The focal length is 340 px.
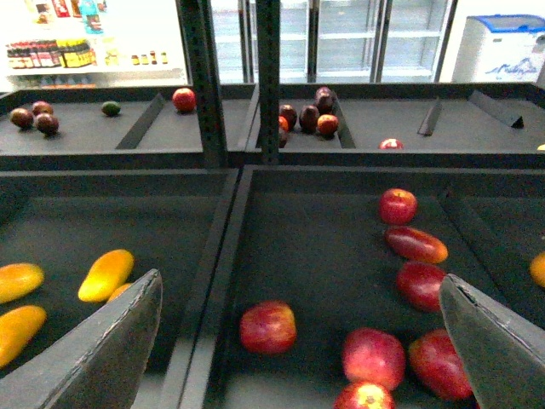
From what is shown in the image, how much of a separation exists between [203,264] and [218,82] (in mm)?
440

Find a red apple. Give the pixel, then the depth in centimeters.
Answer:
(268, 325), 48.9 centimeters

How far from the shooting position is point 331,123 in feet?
3.780

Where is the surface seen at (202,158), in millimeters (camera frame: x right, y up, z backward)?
(-187, 131, -897)

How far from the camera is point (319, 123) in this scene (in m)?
1.163

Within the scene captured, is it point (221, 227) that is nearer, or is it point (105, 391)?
point (105, 391)

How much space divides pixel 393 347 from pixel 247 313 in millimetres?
212

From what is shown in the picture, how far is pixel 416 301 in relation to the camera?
556 millimetres

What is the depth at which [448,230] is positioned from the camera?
2.516 feet

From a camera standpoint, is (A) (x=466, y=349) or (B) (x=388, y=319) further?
(B) (x=388, y=319)

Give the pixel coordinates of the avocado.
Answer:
(111, 107)

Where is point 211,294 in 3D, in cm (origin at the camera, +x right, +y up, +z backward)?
(-9.3, -13.0, -51.4)

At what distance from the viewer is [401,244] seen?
0.670m

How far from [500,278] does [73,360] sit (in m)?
0.725

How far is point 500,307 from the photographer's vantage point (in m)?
0.082

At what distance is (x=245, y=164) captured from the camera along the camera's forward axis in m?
0.926

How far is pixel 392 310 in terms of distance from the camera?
1.882 ft

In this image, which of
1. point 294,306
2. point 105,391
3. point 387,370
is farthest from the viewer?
point 294,306

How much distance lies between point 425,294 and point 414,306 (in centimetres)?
3.8
